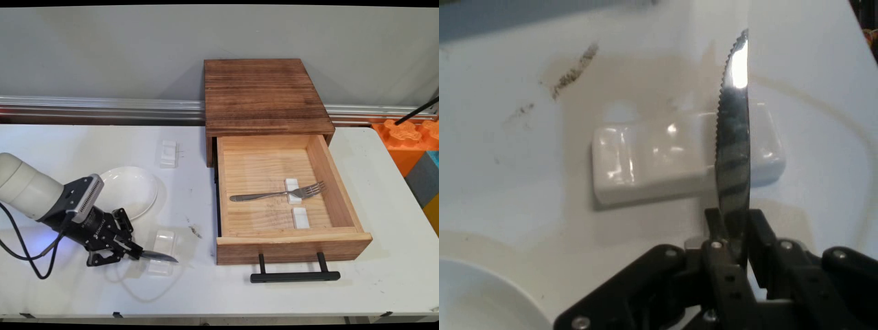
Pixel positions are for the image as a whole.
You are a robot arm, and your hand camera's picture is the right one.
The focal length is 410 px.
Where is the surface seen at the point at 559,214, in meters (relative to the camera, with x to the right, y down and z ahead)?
(-0.057, 0.029, 0.237)

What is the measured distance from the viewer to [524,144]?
0.253 metres

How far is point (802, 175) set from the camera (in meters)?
0.241

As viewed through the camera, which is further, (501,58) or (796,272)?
(501,58)

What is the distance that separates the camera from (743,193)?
0.179m

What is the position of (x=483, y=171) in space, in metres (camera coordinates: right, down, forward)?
(-0.104, 0.004, 0.248)

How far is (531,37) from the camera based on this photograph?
0.281 meters

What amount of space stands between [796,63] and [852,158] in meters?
0.069

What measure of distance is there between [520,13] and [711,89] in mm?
142

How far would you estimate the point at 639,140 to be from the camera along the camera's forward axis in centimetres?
23.5

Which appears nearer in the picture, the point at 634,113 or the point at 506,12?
the point at 634,113

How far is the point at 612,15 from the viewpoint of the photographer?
0.285 metres

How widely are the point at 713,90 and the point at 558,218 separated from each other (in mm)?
123

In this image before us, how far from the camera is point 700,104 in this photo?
0.259 m

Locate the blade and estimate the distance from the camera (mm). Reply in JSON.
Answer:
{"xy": [734, 138], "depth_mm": 178}

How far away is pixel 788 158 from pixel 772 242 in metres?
0.110

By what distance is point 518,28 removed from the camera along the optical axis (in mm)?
283

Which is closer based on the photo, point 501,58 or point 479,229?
point 479,229
